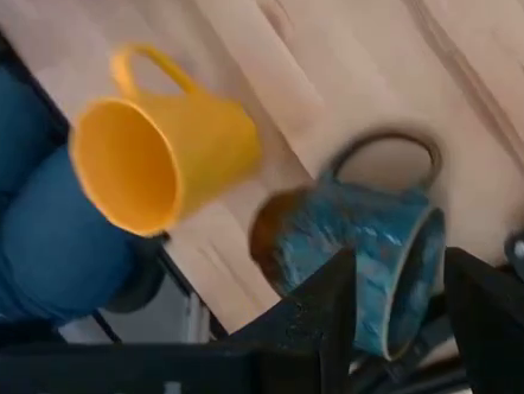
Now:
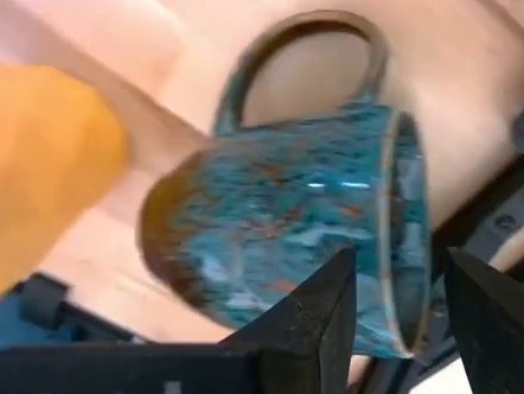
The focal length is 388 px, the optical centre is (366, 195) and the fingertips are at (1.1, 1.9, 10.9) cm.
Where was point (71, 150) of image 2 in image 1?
[233, 158]
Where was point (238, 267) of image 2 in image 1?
[308, 262]
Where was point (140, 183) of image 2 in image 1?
[254, 190]
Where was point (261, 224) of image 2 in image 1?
[331, 241]
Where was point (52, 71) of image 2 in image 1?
[234, 106]
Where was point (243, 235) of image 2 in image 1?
[322, 245]
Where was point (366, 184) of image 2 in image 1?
[400, 242]
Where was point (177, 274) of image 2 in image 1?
[270, 252]
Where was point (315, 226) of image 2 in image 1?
[362, 253]
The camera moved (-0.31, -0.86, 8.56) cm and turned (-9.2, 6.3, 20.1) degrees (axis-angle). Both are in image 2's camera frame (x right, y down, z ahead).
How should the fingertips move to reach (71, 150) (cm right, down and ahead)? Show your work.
In image 1: (233, 158)
Lens distortion: small
Corrected for the turn = (233, 158) rotated by (9.2, -6.3, -20.1) degrees = (165, 151)
Parallax in x = 165 - 71 = 94 px
Pixels from centre = 165 - 366 = -201 px
Depth = (focal length * move right - pixels from centre * move ahead) / parallax = (388 * (-0.31) - (-201) * 8.56) / 94 = (-120.28 - (-1720.56)) / 94 = 1600.28 / 94 = 17.0 cm
Right of the camera: about -13.1 cm
Down from the camera: about -2.0 cm
From the fingertips = (right, down, depth) - fingertips = (-13.1, -2.0, 17.0) - (1.1, 1.9, 10.9) = (-14.2, -3.9, 6.1) cm
Between the fingers? no
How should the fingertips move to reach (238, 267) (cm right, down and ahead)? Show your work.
In image 1: (308, 262)
Lens distortion: small
Corrected for the turn = (308, 262) rotated by (9.2, -6.3, -20.1) degrees = (282, 224)
Parallax in x = 282 - 238 = 44 px
Pixels from centre = 282 - 366 = -84 px
Depth = (focal length * move right - pixels from centre * move ahead) / parallax = (388 * (-0.31) - (-84) * 8.56) / 44 = (-120.28 - (-719.04)) / 44 = 598.76 / 44 = 13.6 cm
Right of the camera = (x - centre x) * depth / focal length = (238 - 366) * 13.6 / 388 = -4.5 cm
Down from the camera = (y - centre y) * depth / focal length = (267 - 195) * 13.6 / 388 = 2.5 cm
From the fingertips = (right, down, depth) - fingertips = (-4.5, 2.5, 13.6) - (1.1, 1.9, 10.9) = (-5.6, 0.6, 2.7) cm
Between the fingers? no
